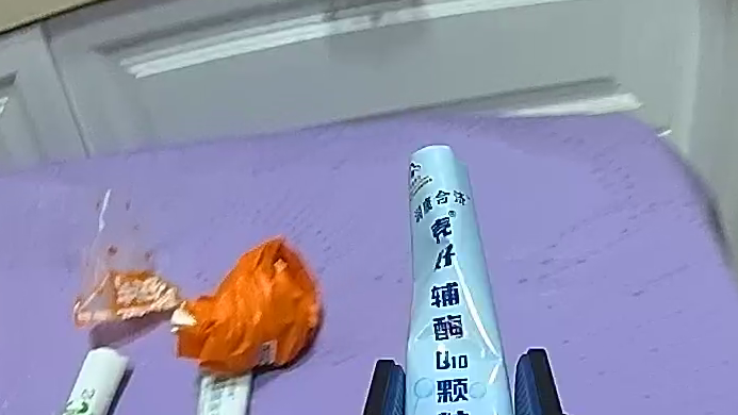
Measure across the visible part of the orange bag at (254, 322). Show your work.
True span ~ 4.0 cm
Endpoints: (221, 283), (288, 363)
Span in pixels = sqrt((288 - 221)**2 + (363 - 283)**2) = 104 px
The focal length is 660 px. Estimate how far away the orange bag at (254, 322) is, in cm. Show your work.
Distance from the camera = focal length * true span / span in pixels = 660 * 4.0 / 104 = 25.4 cm
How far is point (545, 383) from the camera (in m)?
0.108
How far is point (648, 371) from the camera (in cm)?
22.9
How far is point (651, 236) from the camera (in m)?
0.298
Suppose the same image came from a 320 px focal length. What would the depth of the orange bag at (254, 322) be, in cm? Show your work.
Distance from the camera = focal length * true span / span in pixels = 320 * 4.0 / 104 = 12.3 cm
